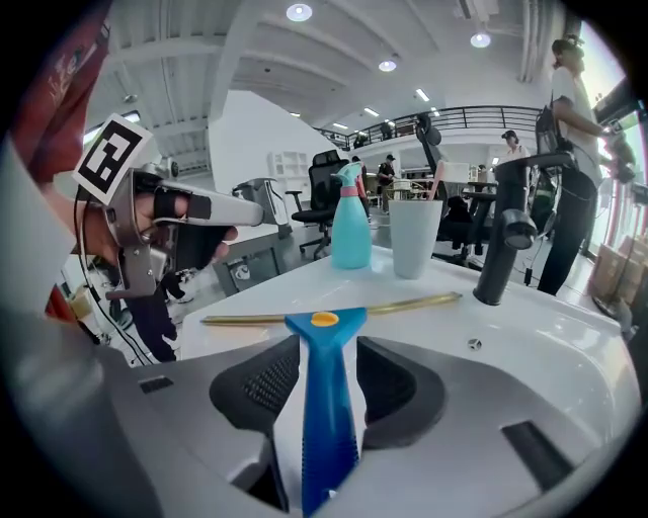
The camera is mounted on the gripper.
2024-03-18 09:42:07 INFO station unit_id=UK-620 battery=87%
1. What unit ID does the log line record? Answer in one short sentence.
The recorded unit ID is UK-620.
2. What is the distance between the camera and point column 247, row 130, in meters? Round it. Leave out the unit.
2.6
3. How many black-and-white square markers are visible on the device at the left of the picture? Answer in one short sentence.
There is one black-and-white square marker.
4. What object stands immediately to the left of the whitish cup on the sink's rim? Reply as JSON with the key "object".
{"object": "spray bottle"}
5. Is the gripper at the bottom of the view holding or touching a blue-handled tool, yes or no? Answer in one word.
Yes
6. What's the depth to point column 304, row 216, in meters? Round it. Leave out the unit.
1.5
